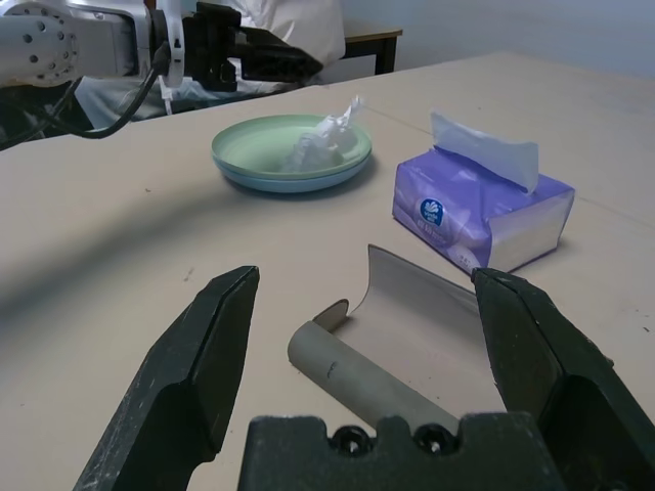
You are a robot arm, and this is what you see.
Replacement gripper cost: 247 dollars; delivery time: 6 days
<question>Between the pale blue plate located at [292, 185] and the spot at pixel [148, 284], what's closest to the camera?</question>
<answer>spot at pixel [148, 284]</answer>
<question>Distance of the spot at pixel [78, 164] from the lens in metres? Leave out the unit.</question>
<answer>0.500</answer>
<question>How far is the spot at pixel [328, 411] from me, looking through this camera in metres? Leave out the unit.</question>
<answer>0.232</answer>
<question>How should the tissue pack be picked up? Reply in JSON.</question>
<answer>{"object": "tissue pack", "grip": "gently by the sides of the pack", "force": "light", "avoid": "pulling on the loose tissue at the top"}</answer>
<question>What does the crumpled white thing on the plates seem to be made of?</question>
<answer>Thin plastic, it seems</answer>
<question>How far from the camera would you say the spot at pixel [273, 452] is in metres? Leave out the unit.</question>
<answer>0.057</answer>
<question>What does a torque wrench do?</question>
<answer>It tightens a bolt or nut to a set amount of turning force.</answer>
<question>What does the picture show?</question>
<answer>A robot gripper's black fingers frame a pale table with a partly rolled grey sheet, a purple pack of tissues and two stacked plates holding something white and crumpled, with another robot arm at the upper left.</answer>
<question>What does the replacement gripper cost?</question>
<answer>247 dollars</answer>
